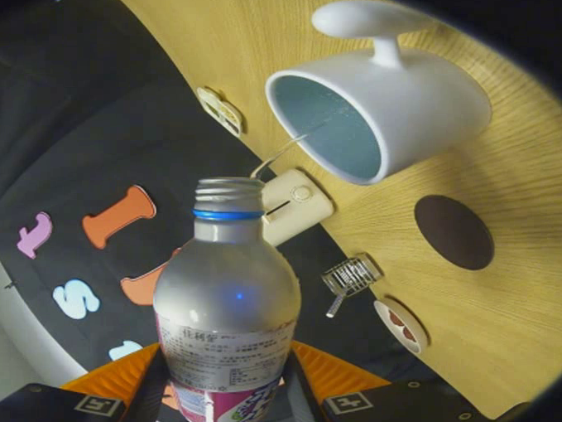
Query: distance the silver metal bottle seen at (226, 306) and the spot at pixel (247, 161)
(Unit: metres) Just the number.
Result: 0.753
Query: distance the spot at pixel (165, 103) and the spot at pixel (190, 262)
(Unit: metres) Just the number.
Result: 0.875
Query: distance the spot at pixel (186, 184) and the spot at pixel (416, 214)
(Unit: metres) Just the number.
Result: 0.674
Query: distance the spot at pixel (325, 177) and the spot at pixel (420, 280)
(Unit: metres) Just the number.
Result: 0.244
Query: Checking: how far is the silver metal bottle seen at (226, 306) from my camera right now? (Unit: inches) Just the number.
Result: 3.5
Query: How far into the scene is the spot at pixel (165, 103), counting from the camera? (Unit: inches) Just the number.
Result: 30.7
